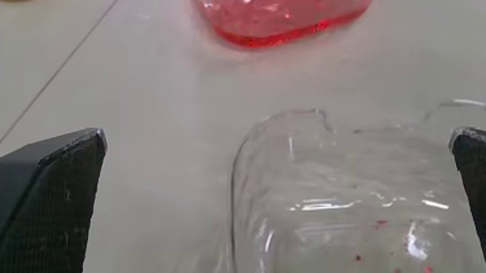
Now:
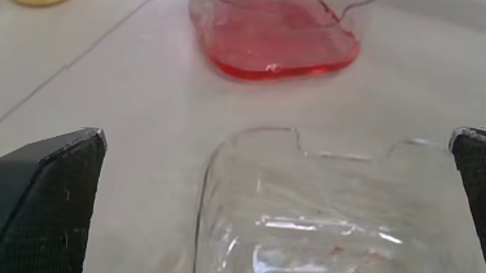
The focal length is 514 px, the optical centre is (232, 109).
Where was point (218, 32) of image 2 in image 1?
[218, 2]
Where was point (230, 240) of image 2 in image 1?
[266, 233]
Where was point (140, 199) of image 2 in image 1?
[166, 200]
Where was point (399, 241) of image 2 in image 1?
[446, 206]
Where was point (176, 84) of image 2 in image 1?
[183, 64]
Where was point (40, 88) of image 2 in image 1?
[42, 92]
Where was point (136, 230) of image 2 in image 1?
[167, 235]
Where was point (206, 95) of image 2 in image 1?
[216, 71]
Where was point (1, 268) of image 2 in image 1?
on the gripper
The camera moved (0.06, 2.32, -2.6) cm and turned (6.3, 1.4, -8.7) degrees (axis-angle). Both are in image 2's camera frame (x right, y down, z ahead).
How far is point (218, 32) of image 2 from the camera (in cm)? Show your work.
In image 1: (218, 2)
Lens distortion: small
Without the rotation = (218, 2) rotated by (-6.3, -1.4, 8.7) degrees = (218, 58)
Shift in y = 58 - 32 = 26 px
Pixels from centre = 58 - 109 = -51 px
Depth = (focal length * move down - pixels from centre * move ahead) / shift = (514 * 2.32 - (-51) * (-2.6)) / 26 = (1192.48 - 132.6) / 26 = 1059.88 / 26 = 40.8 cm
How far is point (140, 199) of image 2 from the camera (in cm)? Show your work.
In image 1: (166, 200)
Lens distortion: small
Without the rotation = (166, 200) rotated by (-6.3, -1.4, 8.7) degrees = (134, 247)
Shift in y = 247 - 199 = 48 px
Pixels from centre = 247 - 109 = 138 px
Depth = (focal length * move down - pixels from centre * move ahead) / shift = (514 * 2.32 - 138 * (-2.6)) / 48 = (1192.48 - (-358.8)) / 48 = 1551.28 / 48 = 32.3 cm
